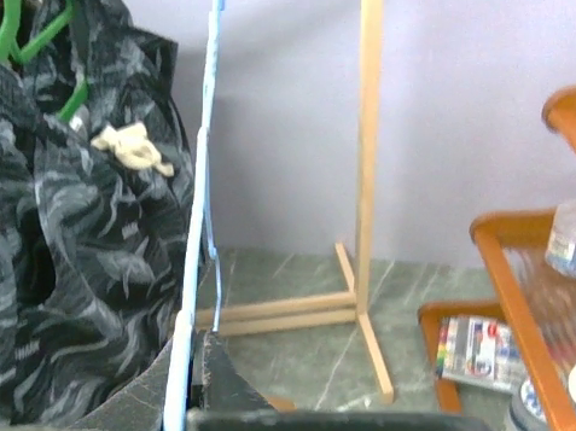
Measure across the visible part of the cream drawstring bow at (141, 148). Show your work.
Physical size: about 7.6 cm
Opposite edges: (105, 127), (173, 168)
Size in pixels = sqrt((173 - 105)^2 + (168 - 127)^2) = 79 px
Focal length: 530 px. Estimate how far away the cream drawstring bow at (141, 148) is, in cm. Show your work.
Distance = focal length * physical size / size in pixels = 530 * 7.6 / 79 = 51.0 cm
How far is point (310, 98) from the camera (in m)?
0.666
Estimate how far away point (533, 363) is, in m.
0.435
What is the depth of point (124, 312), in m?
0.457
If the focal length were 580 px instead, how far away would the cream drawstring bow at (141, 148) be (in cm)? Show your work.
Distance = focal length * physical size / size in pixels = 580 * 7.6 / 79 = 55.8 cm
